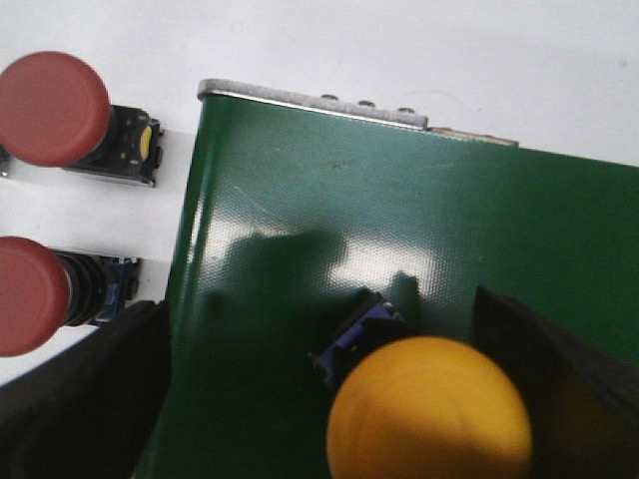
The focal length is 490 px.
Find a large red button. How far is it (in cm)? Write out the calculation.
Location: (54, 99)
Edges: (55, 52), (55, 166)
Size in the image = 166 - 52 = 114 px
True size ≈ 3.7 cm
Depth = focal length · true size / size in the image = 490 · 3.7 / 114 = 15.9 cm
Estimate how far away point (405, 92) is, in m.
0.244
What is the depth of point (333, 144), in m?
0.168
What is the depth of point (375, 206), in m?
0.167
